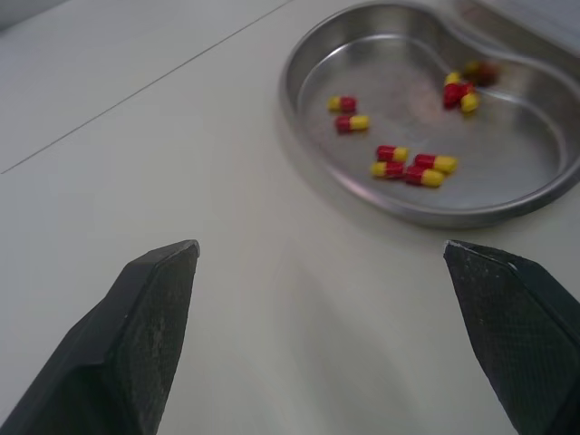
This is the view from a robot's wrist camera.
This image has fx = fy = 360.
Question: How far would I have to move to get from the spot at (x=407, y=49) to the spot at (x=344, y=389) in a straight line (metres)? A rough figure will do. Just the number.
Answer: 0.21

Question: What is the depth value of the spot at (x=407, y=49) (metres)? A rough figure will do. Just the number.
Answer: 0.23

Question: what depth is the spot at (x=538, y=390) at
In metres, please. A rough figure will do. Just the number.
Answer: 0.06

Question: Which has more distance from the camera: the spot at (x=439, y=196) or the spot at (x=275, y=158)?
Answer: spot at (x=275, y=158)

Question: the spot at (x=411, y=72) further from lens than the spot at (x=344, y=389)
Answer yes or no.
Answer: yes

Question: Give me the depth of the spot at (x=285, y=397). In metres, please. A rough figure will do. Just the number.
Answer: 0.16

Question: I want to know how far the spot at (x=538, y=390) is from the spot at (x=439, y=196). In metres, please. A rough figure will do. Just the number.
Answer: 0.13

